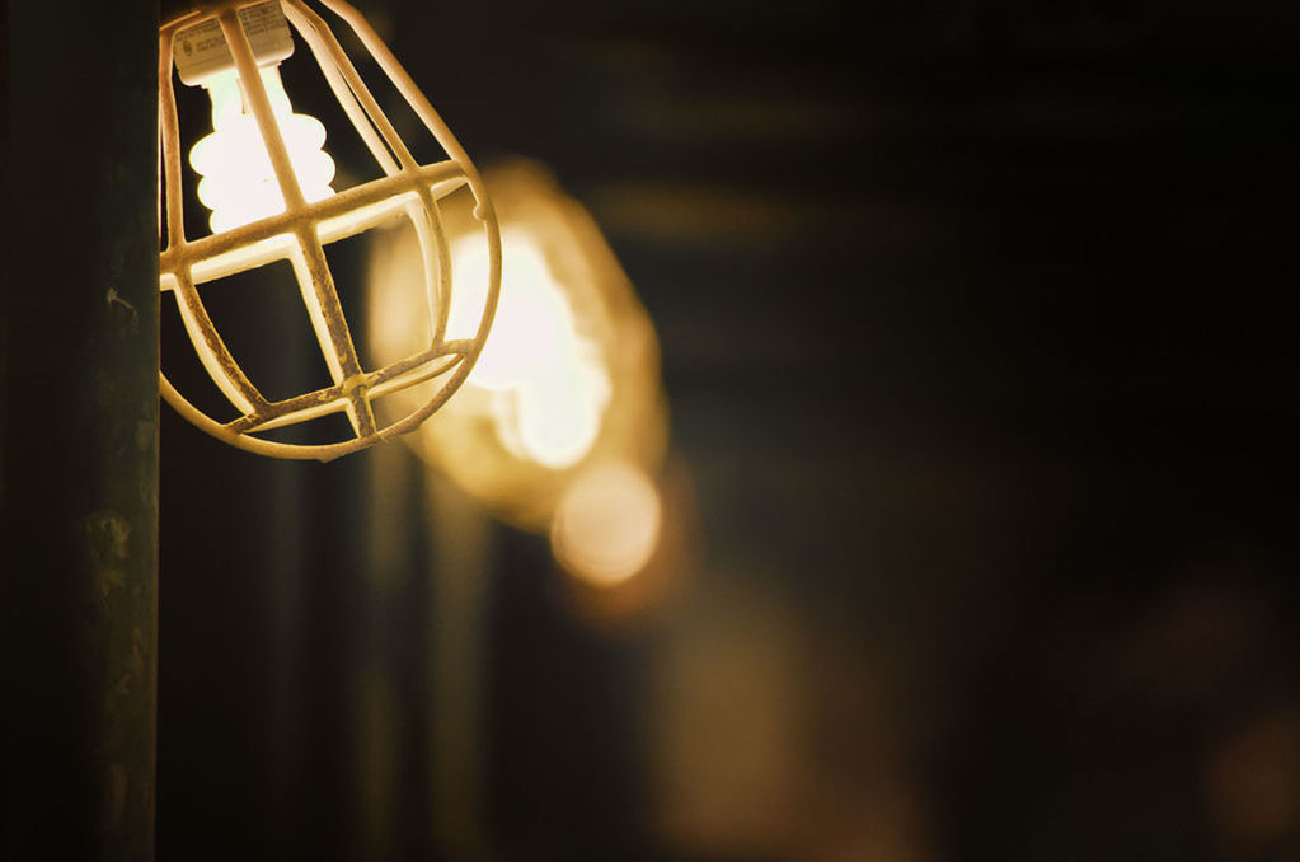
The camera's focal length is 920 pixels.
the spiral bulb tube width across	55 mm
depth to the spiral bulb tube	352 mm
